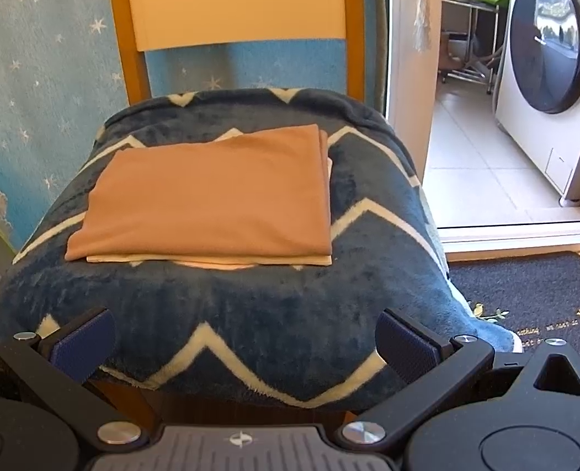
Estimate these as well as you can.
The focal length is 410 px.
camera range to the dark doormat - 85.5 cm
